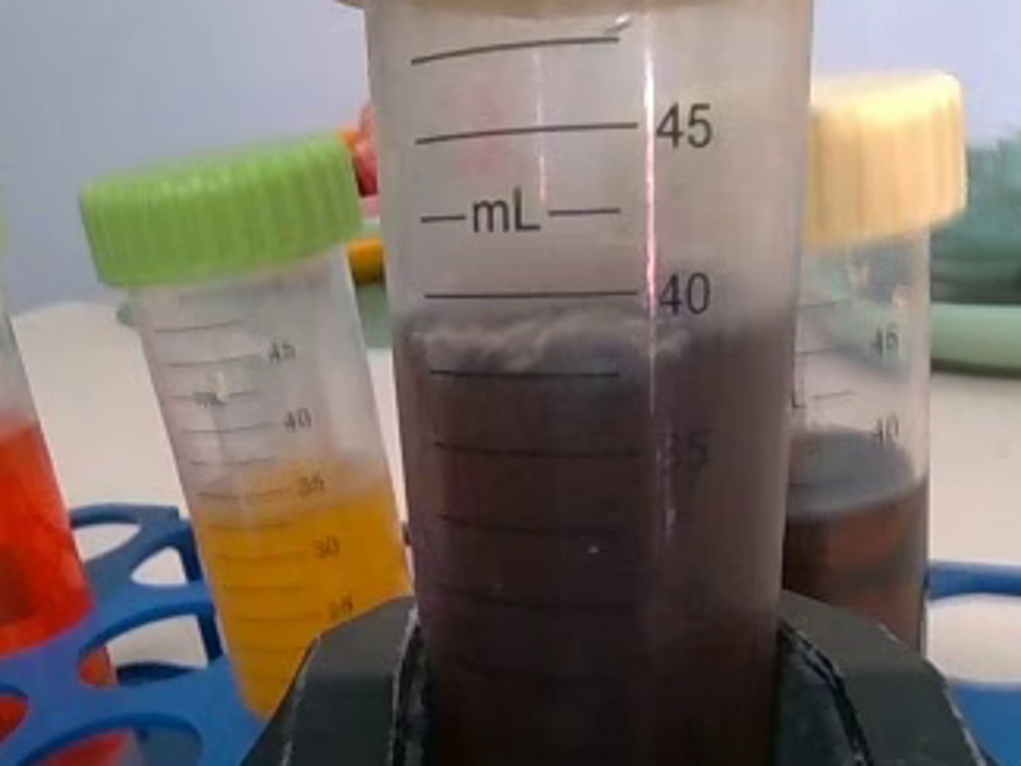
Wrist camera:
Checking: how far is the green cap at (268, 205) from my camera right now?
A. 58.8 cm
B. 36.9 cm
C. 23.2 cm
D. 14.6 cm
D
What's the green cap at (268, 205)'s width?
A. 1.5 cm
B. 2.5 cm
A
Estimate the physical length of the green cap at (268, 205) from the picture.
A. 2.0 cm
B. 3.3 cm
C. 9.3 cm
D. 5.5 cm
B
